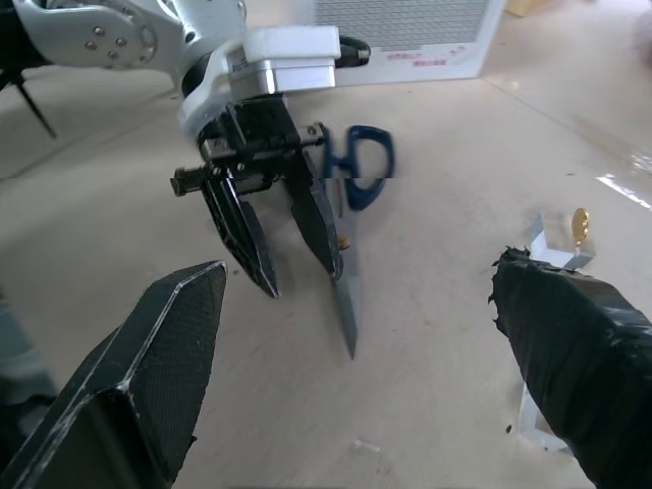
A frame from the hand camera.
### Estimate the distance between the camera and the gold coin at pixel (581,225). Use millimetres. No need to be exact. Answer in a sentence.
The depth is 242 mm.

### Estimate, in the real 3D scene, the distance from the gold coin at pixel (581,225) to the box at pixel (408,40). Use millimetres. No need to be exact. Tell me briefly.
Around 192 mm.

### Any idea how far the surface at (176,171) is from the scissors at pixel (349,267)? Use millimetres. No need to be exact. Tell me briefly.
approx 112 mm

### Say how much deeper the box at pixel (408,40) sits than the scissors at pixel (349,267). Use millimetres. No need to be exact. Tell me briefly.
About 78 mm.

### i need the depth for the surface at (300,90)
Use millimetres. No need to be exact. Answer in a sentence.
The surface at (300,90) sits about 172 mm away.

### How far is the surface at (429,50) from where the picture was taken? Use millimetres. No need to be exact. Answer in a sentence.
Its depth is about 331 mm.

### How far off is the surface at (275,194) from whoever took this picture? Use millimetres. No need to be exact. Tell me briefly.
About 271 mm.

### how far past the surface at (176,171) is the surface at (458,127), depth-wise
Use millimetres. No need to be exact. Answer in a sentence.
My estimate is 105 mm.

